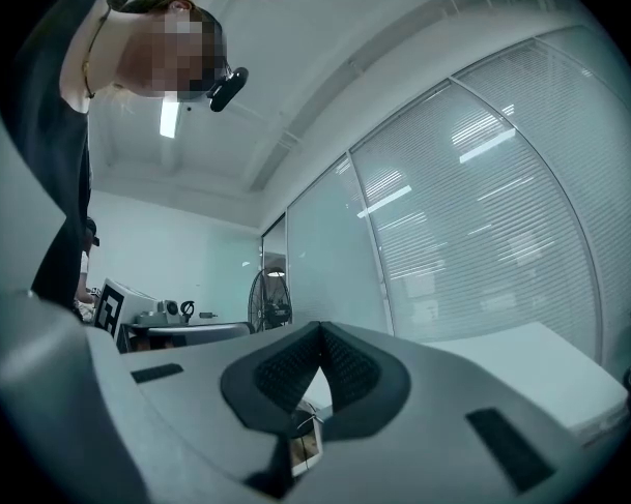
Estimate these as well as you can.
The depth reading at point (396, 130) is 0.9m.
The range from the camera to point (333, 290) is 1.2m.
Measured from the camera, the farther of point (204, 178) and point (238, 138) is point (204, 178).
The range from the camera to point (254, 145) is 2.1m.
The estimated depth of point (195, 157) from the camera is 2.1m.
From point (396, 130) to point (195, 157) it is 3.0m.
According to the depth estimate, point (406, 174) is 0.8m from the camera.
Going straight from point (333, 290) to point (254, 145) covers 2.5m.
